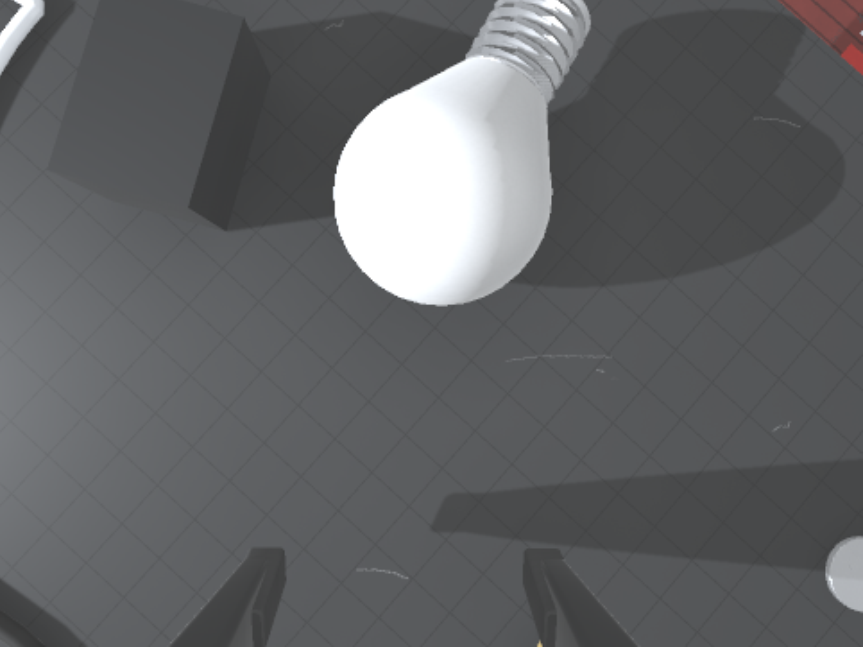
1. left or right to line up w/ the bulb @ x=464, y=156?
right
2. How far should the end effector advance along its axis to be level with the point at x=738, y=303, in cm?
4.4 centimeters
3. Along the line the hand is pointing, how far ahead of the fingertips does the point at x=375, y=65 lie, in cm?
5.8 centimeters
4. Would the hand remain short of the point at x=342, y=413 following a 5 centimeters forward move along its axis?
no
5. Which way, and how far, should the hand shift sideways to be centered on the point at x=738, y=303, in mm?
right 105 millimeters
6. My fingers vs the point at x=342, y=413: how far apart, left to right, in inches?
left 0.7 inches
